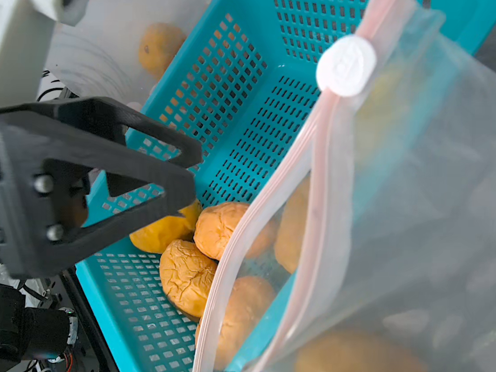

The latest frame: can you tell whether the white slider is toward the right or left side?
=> right
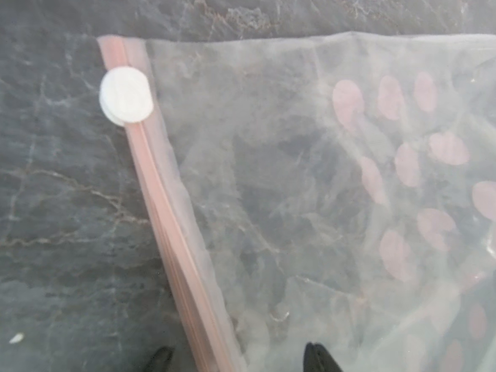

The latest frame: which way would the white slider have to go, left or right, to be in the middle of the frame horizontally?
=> right
